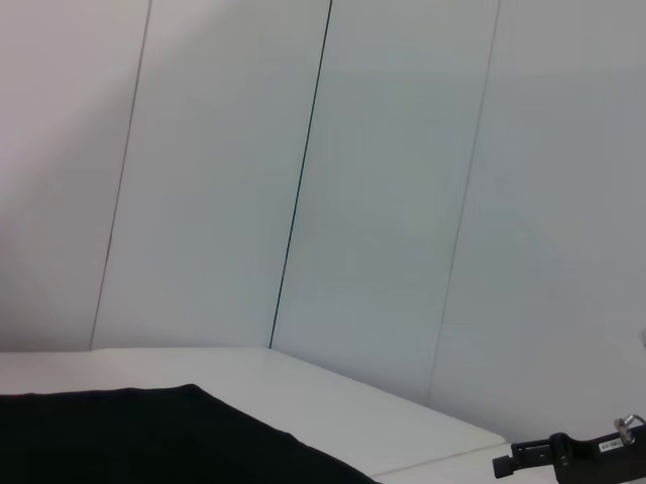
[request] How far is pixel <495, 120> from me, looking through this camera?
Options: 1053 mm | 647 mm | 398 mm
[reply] 1053 mm
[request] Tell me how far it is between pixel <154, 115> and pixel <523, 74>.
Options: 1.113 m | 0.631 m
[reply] 0.631 m
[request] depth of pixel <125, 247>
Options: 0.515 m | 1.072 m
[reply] 1.072 m
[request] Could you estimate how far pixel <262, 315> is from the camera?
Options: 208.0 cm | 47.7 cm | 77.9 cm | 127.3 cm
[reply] 127.3 cm
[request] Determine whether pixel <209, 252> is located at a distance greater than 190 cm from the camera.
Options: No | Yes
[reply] No
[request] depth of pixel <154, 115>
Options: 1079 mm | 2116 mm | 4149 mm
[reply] 1079 mm
